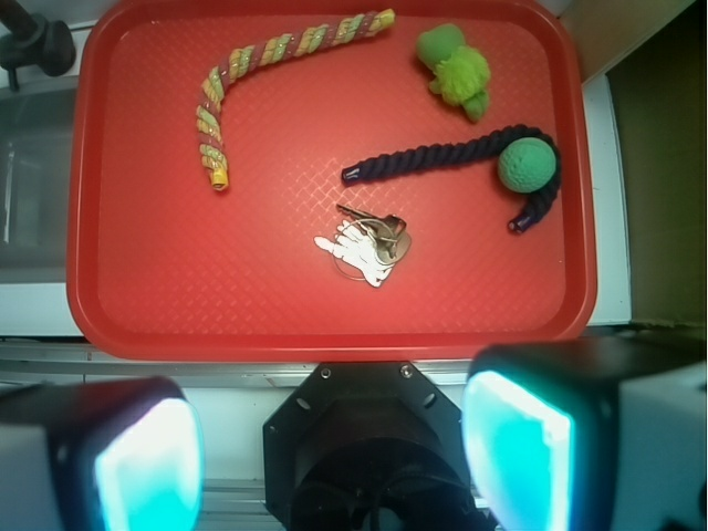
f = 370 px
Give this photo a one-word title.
Tray

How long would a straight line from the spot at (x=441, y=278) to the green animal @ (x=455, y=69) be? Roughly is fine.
15 centimeters.

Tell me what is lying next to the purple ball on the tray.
The ball on the tray is green, not purple, and a dark twisted rope lies next to it.

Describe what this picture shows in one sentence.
A red tray holds two twisted ropes, a green ball, a fuzzy green toy and a bunch of keys, with parts of a robotic gripper visible at the bottom edge.

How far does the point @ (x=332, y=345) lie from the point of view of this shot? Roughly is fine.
27 centimeters.

